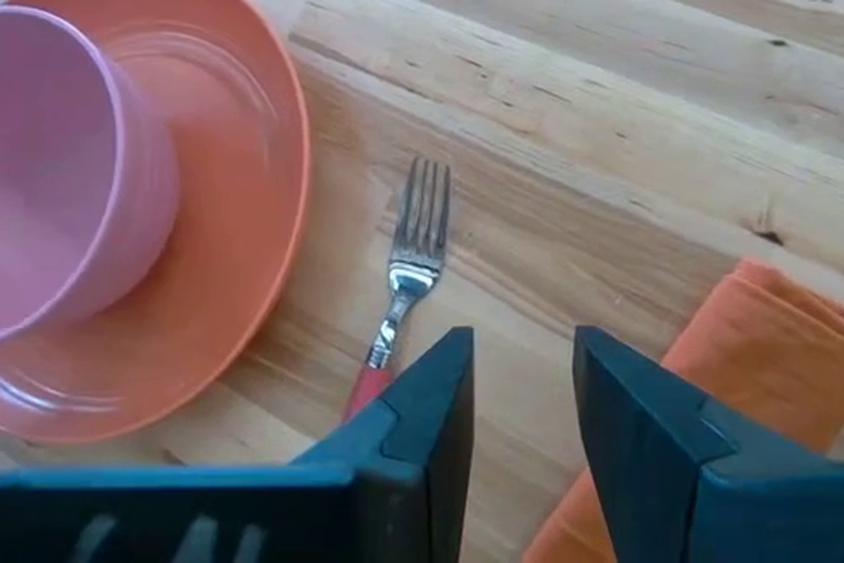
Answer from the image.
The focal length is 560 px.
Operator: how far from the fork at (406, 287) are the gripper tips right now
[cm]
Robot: 17.3
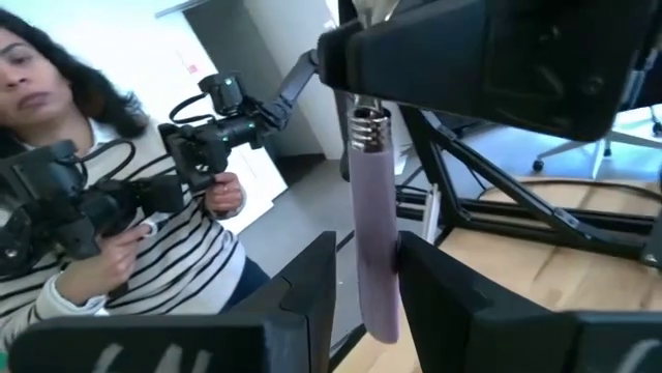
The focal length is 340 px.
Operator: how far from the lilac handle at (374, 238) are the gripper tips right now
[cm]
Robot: 1.5
